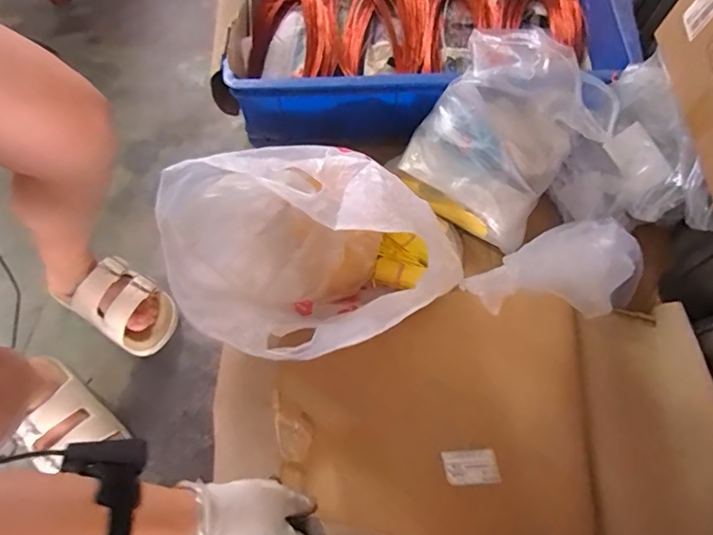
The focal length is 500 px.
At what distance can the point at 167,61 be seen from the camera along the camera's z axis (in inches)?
47.89

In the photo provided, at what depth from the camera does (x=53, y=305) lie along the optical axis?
942mm

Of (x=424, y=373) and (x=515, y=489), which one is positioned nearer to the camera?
(x=515, y=489)

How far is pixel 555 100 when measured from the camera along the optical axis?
2.475ft

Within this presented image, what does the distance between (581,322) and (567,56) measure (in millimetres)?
382

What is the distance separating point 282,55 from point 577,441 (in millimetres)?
781

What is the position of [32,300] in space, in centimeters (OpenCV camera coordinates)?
(-61.4, 6.3, 93.7)

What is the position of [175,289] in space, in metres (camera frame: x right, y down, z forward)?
(-0.224, 0.027, 0.616)

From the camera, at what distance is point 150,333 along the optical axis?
84.9 centimetres

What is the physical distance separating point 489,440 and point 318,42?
731mm

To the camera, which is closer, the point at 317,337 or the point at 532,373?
the point at 317,337

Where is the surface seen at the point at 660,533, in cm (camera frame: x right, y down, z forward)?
(38.4, 33.7, 64.1)

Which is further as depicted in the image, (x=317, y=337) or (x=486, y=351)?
(x=486, y=351)

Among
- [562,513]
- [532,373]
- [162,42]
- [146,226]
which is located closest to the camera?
[562,513]

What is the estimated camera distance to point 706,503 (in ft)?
2.13

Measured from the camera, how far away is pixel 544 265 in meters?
0.70

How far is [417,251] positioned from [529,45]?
33.0cm

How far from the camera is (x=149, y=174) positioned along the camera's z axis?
1038mm

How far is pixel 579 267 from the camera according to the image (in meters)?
0.70

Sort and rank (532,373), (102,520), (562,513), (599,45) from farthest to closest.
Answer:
(599,45) → (532,373) → (562,513) → (102,520)

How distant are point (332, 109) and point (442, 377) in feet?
1.55

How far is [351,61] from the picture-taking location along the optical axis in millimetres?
910

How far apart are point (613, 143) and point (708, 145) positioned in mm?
161
